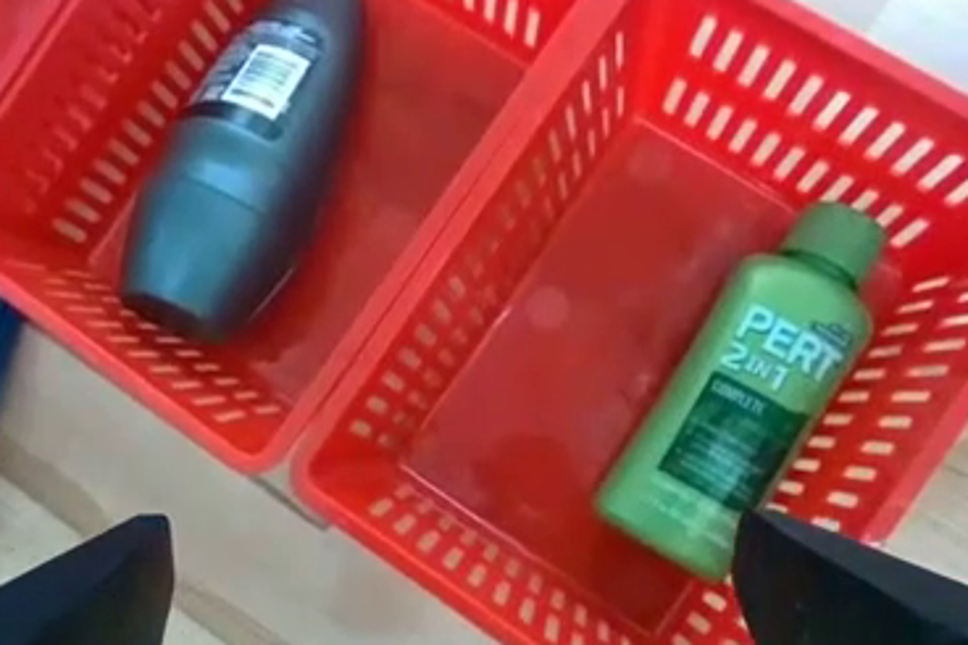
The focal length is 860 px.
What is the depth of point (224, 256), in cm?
22.0
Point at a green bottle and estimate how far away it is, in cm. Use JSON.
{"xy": [745, 396], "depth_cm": 20.8}
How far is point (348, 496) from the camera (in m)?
0.202
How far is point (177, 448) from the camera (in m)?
0.262
